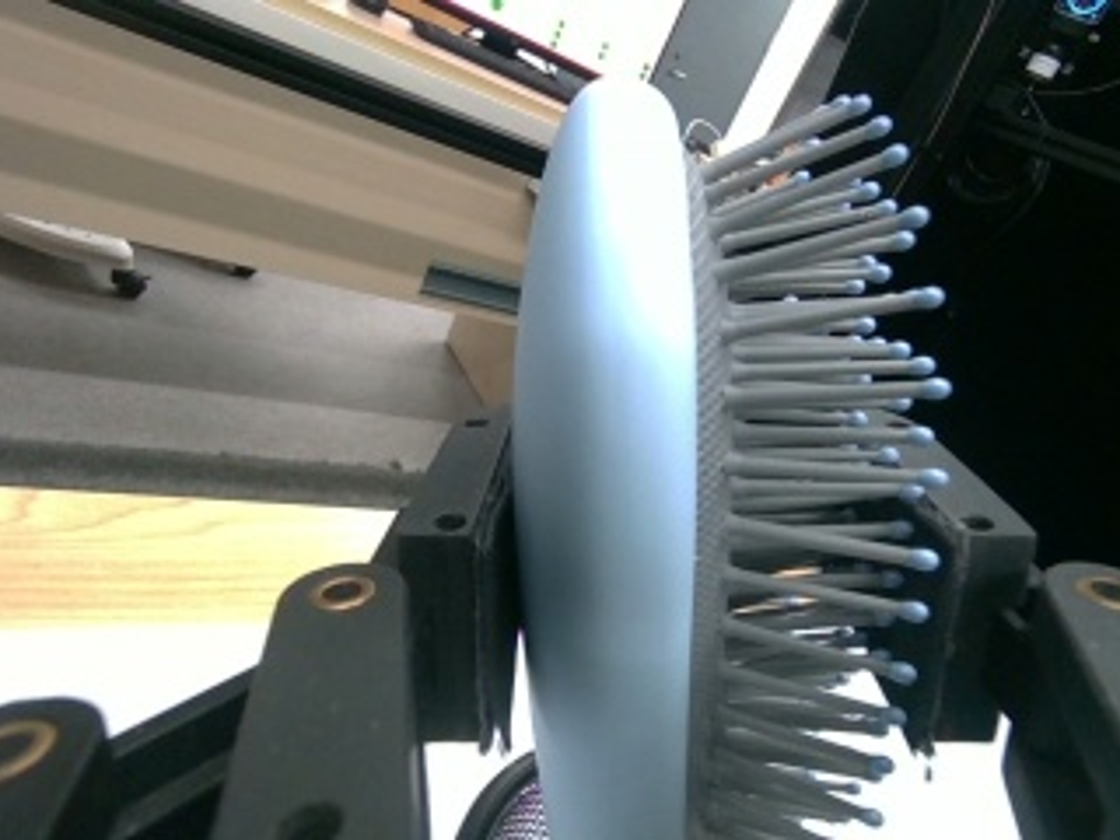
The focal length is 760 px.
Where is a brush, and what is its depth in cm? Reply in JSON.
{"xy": [670, 680], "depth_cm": 7.7}
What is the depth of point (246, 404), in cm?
149.5
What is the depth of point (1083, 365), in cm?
115.0
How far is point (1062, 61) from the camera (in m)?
1.180
